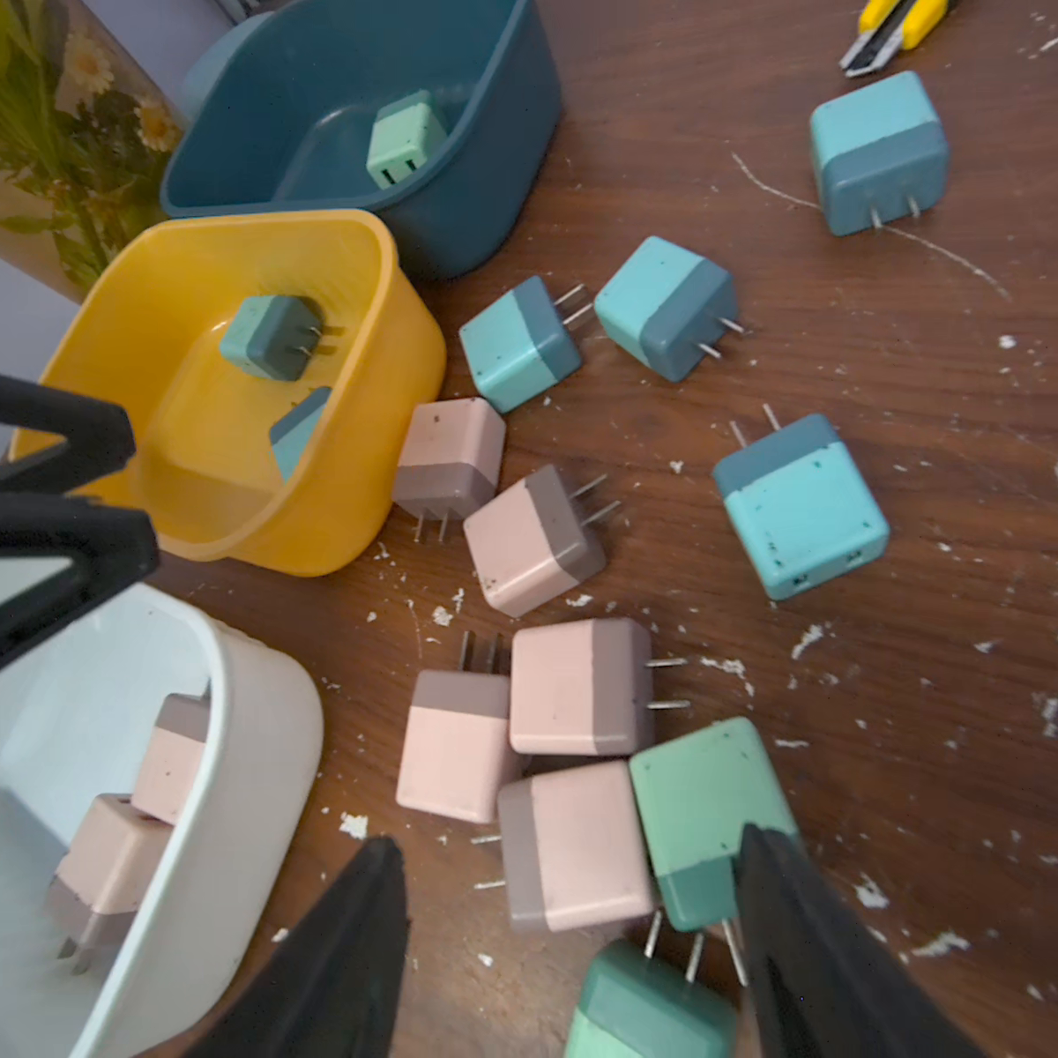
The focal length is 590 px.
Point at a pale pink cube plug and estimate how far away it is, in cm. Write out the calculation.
Position in the image: (581, 853)
Edge pixels: (503, 861), (642, 837)
Size in pixels = sqrt((642 - 503)^2 + (861 - 837)^2) = 141 px
Real size: about 4.6 cm
Distance from the camera = focal length * real size / size in pixels = 590 * 4.6 / 141 = 19.2 cm
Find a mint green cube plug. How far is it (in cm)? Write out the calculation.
Position in the image: (703, 805)
Edge pixels: (648, 850), (784, 797)
Size in pixels = sqrt((784 - 648)^2 + (850 - 797)^2) = 146 px
Real size: about 4.3 cm
Distance from the camera = focal length * real size / size in pixels = 590 * 4.3 / 146 = 17.4 cm
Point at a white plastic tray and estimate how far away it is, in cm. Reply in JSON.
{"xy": [266, 725], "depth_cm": 23.0}
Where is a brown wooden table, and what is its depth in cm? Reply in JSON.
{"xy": [1054, 365], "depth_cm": 21.1}
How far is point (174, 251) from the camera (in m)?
0.360
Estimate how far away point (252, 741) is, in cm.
22.1
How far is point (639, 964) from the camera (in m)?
0.178
